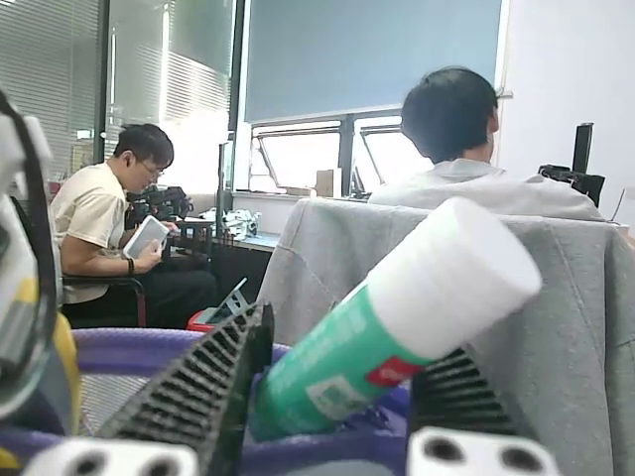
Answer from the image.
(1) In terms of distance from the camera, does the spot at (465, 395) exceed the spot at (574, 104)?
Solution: No
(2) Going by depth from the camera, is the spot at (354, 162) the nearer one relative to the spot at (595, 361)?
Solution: No
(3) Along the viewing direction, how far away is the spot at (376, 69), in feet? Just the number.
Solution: 9.6
